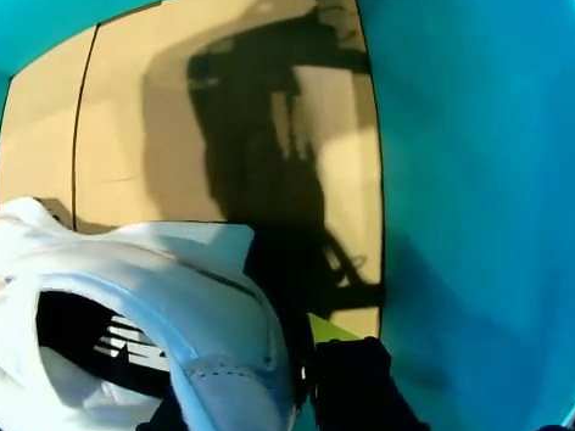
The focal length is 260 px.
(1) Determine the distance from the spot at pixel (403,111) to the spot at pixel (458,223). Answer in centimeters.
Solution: Roughly 6.3 centimeters.
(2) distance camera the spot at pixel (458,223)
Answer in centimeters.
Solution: Depth: 7.8 centimeters.
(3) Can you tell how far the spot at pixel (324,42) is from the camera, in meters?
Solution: 0.138 meters or so.
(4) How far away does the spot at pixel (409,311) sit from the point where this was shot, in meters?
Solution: The depth is 0.113 meters.
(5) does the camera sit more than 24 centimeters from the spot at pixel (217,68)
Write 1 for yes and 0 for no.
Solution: 0
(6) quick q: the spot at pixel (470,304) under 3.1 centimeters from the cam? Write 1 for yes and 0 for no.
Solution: 0
